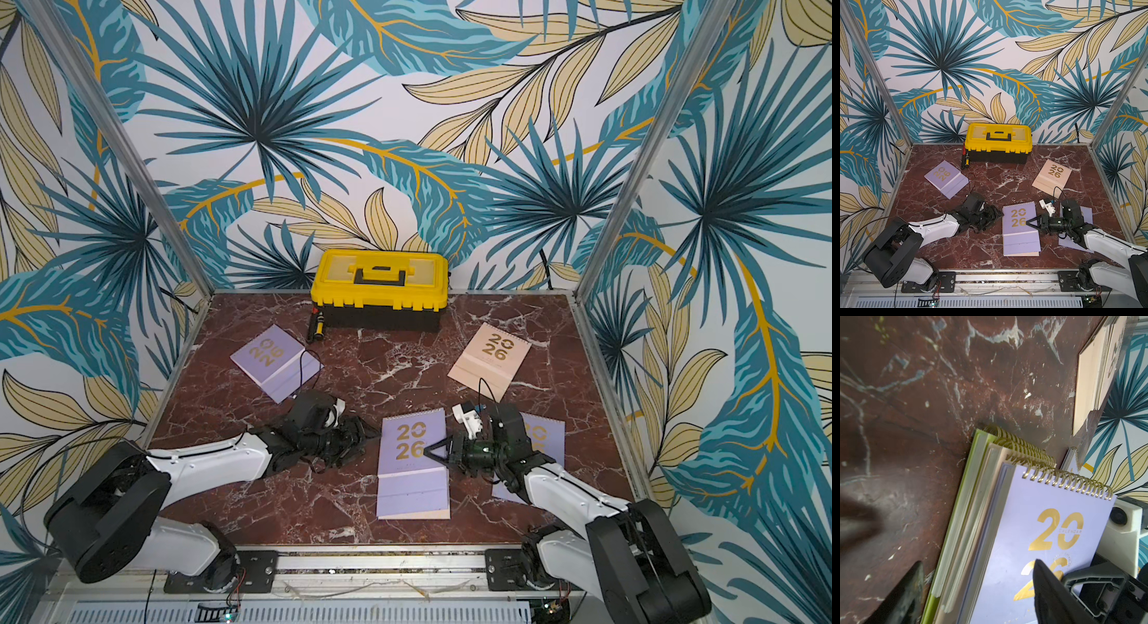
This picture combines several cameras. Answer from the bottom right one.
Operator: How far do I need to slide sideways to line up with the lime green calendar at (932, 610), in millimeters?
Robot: Left: 42mm
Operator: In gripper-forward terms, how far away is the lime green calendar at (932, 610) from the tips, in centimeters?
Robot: Around 2.3cm
